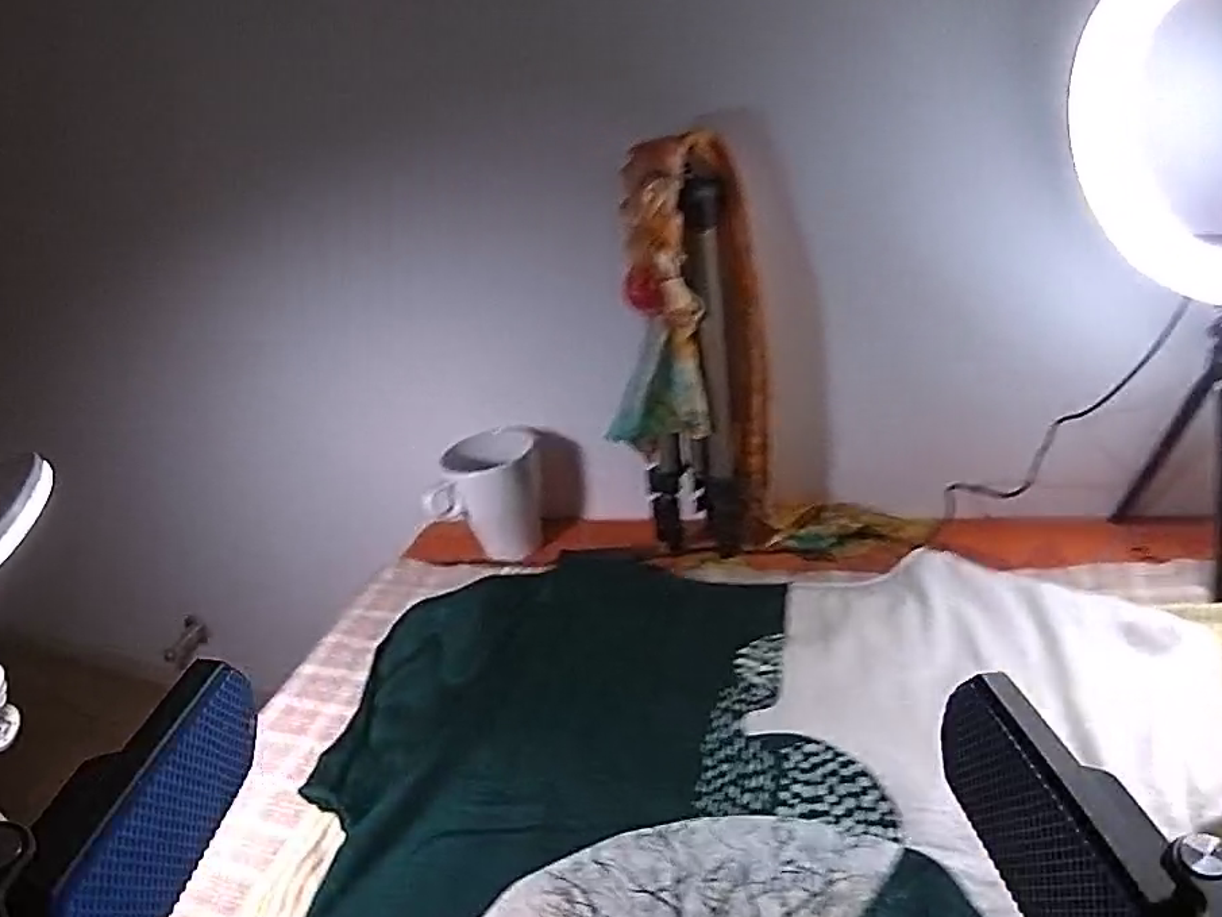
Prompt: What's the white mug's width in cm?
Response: 9.8 cm or so.

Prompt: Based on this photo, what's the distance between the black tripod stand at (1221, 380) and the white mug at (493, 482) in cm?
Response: Just about 58.6 cm.

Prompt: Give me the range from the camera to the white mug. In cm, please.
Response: Estimated at 68.9 cm.

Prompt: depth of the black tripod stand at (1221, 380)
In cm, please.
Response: Somewhere near 47.7 cm.

